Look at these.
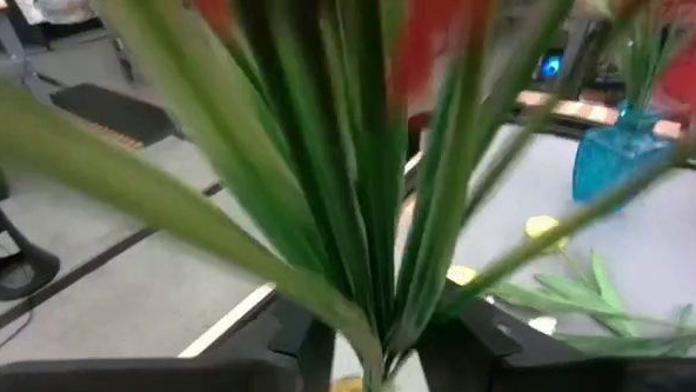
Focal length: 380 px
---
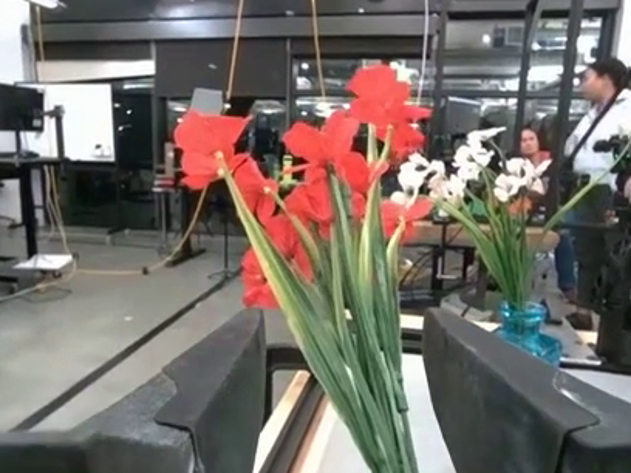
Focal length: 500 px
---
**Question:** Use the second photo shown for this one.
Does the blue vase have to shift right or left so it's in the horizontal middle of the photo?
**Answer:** left

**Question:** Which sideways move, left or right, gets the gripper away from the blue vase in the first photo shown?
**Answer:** left

